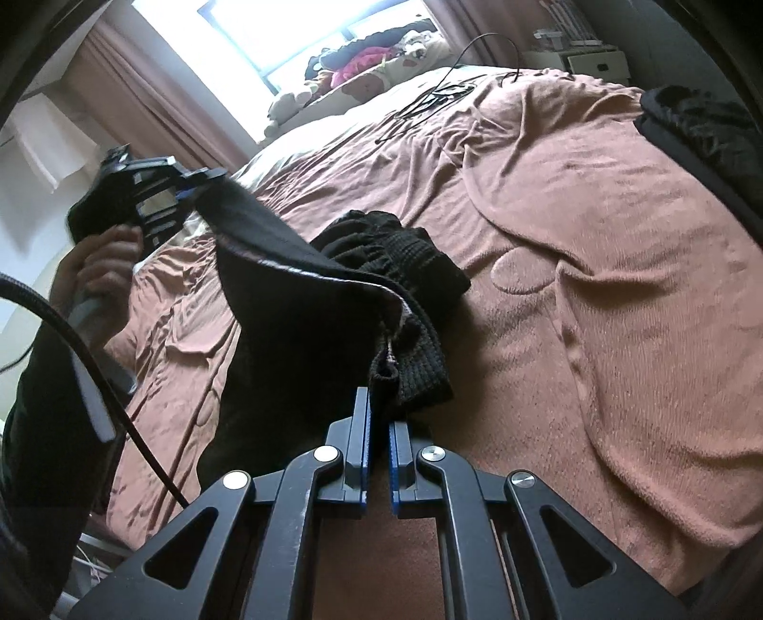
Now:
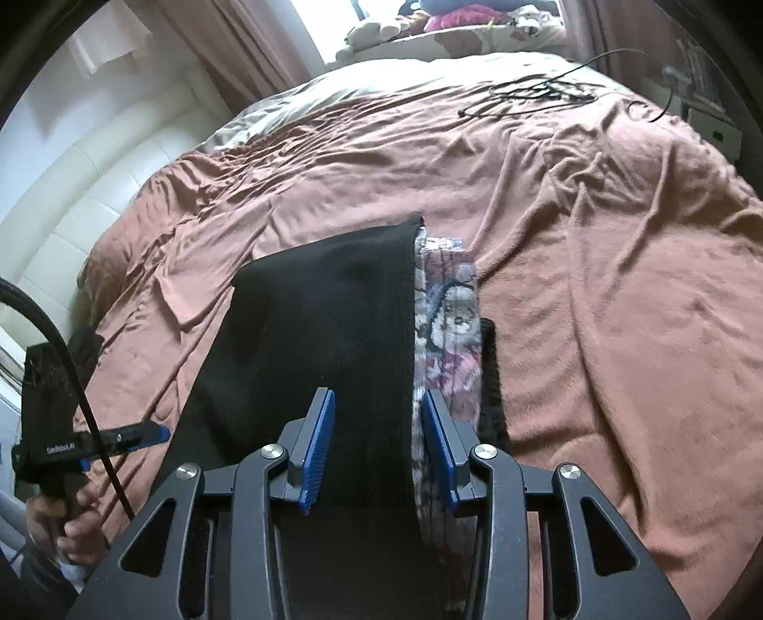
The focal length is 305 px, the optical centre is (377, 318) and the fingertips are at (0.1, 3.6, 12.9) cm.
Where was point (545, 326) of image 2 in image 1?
[460, 221]
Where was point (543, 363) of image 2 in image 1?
[465, 236]
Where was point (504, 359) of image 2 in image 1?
[440, 246]
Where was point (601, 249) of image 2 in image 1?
[488, 172]
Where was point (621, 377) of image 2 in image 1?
[521, 219]
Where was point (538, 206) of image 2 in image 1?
[438, 169]
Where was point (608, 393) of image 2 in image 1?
[513, 227]
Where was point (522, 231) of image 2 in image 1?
[432, 186]
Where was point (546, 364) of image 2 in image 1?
[467, 235]
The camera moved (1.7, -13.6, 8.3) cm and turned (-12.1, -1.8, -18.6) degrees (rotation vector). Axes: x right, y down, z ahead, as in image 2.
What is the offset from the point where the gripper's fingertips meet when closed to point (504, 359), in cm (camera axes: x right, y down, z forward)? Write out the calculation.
In image 1: (440, 246)
Lens distortion: small
Without the rotation = (440, 246) rotated by (12.1, 1.8, 18.6) degrees = (487, 202)
Parallax in y = 202 - 359 = -157 px
Pixels from centre = 202 - 318 = -116 px
Depth = (focal length * move down - pixels from centre * move ahead) / parallax = (305 * (-13.6) - (-116) * 8.3) / (-157) = (-4148 - (-962.8)) / (-157) = -3185.2 / (-157) = 20.3 cm
Right of the camera ≈ 9.1 cm
Down from the camera ≈ 3.0 cm
From the fingertips = (right, down, depth) - fingertips = (9.1, 3.0, 20.3) - (0.1, 3.6, 12.9) = (9.0, -0.6, 7.4) cm
Would the fingertips close on that exact spot? no
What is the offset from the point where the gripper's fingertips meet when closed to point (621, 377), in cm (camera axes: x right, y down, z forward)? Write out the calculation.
In image 1: (521, 219)
Lens distortion: too large to triangulate
Estimated depth ≈ 15.2 cm
Right of the camera ≈ 16.4 cm
Down from the camera ≈ 4.0 cm
From the fingertips = (right, down, depth) - fingertips = (16.4, 4.0, 15.2) - (0.1, 3.6, 12.9) = (16.3, 0.4, 2.3) cm
Would the fingertips close on that exact spot? no
